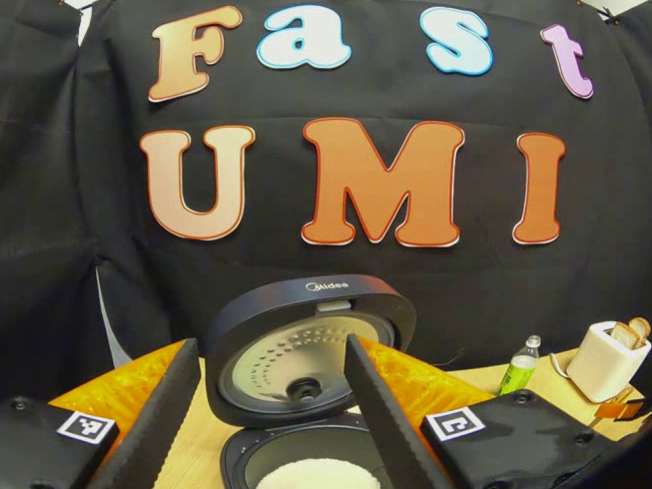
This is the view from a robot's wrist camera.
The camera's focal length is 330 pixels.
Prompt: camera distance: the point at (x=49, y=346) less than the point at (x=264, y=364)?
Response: nope

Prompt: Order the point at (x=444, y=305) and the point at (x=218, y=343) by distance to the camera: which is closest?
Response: the point at (x=218, y=343)

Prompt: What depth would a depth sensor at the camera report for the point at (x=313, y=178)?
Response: roughly 66.6cm

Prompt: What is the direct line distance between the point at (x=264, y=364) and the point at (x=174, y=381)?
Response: roughly 17.7cm

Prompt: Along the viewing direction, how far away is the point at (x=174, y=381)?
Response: roughly 10.9cm

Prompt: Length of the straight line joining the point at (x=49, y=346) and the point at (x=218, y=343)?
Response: roughly 79.4cm

